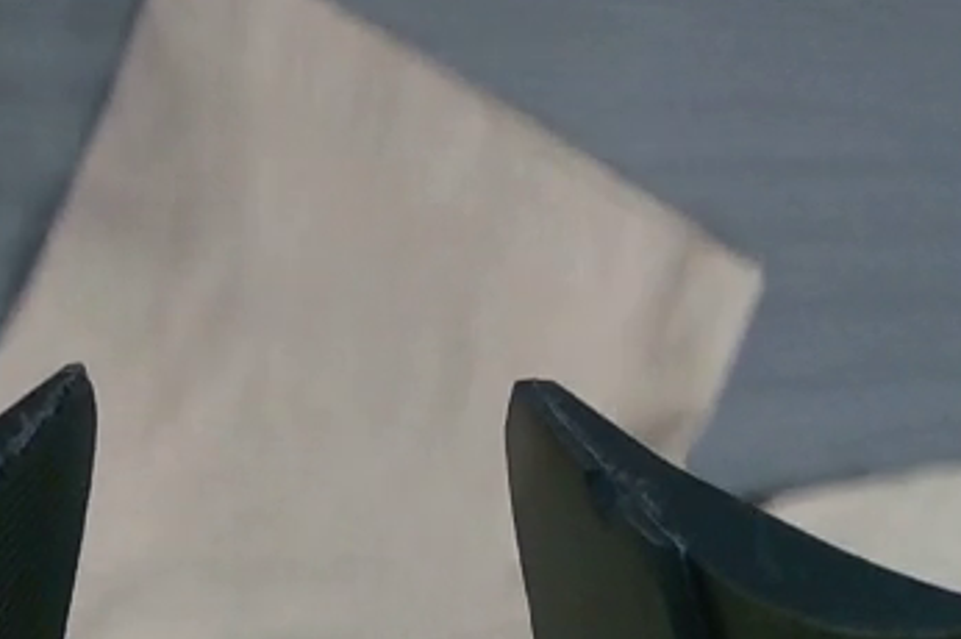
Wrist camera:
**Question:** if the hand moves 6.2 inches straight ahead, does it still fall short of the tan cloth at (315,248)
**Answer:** no

